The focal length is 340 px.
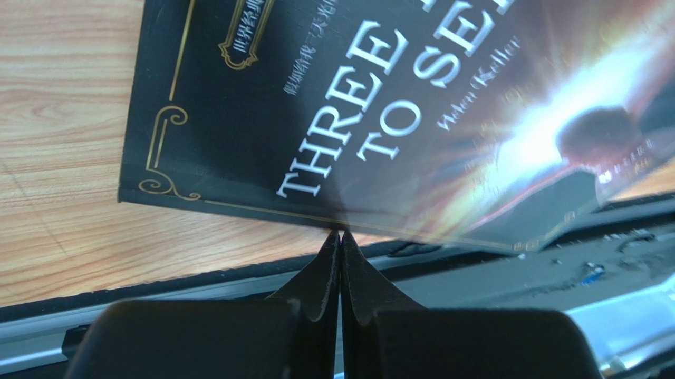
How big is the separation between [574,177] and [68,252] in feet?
0.689

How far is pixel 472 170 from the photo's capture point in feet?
0.450

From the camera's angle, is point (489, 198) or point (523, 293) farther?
point (523, 293)

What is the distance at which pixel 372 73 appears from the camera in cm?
9.7

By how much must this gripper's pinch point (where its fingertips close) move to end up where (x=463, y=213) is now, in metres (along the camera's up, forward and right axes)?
(0.009, 0.007, 0.056)

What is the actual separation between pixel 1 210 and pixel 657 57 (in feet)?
0.727

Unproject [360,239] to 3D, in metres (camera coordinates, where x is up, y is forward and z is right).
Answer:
(-0.021, 0.156, 0.008)

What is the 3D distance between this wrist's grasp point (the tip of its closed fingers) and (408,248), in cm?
5.4

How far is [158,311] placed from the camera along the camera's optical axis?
33mm

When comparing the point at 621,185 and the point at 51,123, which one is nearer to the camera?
the point at 51,123

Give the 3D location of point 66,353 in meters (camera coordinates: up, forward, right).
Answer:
(-0.077, 0.161, -0.131)

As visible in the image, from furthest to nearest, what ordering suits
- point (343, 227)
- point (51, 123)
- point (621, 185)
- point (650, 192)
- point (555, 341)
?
1. point (650, 192)
2. point (621, 185)
3. point (343, 227)
4. point (51, 123)
5. point (555, 341)

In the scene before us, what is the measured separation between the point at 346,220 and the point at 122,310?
11.0cm

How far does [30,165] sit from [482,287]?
243mm

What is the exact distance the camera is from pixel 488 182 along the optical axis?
14.5 centimetres

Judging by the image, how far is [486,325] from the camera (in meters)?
0.032

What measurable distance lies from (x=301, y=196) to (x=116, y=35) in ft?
0.232

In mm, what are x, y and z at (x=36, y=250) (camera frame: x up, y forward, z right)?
(-20, 115, -104)

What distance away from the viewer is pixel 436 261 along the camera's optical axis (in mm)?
203

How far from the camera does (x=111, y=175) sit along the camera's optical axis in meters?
0.103

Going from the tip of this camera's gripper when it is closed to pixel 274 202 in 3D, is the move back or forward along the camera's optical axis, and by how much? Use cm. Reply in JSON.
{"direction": "back", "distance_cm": 2.6}

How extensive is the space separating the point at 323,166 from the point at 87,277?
10.2 centimetres

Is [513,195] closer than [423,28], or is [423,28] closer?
[423,28]

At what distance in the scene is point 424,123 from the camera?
0.114 meters

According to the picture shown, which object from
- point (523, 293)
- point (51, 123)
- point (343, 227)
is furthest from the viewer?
point (523, 293)

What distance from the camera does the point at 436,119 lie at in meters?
0.114

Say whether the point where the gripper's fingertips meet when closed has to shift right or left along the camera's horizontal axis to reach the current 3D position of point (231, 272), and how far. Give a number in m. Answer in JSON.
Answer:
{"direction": "left", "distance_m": 0.049}
